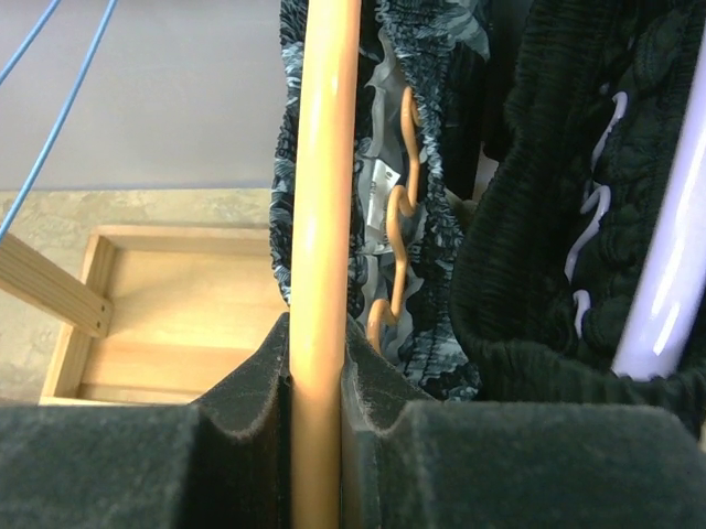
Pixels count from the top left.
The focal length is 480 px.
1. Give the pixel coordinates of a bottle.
This photo doesn't show any bottle.
